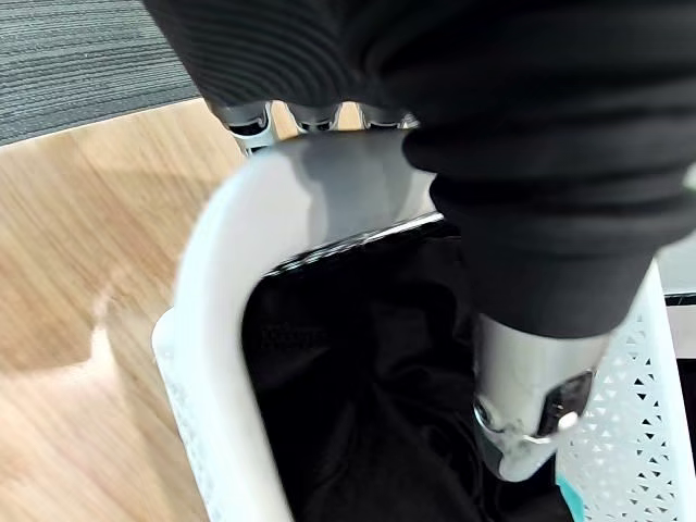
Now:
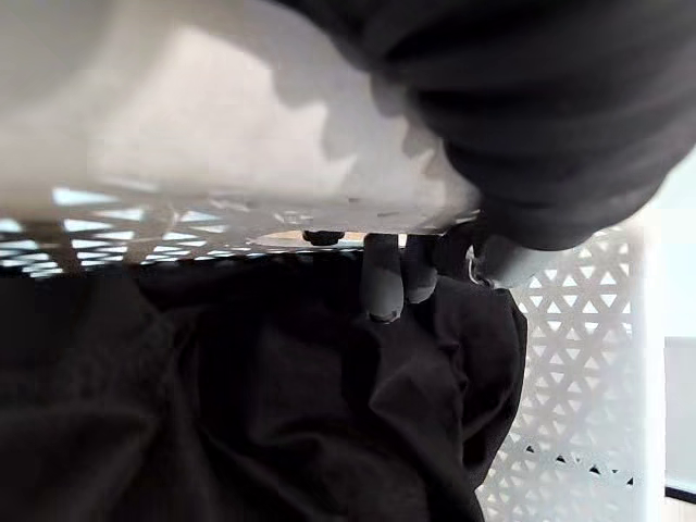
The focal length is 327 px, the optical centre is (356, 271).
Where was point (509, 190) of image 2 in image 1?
on the gripper
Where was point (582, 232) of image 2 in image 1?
on the gripper
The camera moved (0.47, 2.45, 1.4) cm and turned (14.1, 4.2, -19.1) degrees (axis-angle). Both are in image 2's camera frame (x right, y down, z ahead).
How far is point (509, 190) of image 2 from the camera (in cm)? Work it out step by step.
Match in image 1: it moves with the camera, so can't triangulate
Estimated depth ≈ 5.4 cm
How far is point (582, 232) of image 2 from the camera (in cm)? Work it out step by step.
Match in image 1: it moves with the camera, so can't triangulate
Estimated depth ≈ 6.0 cm
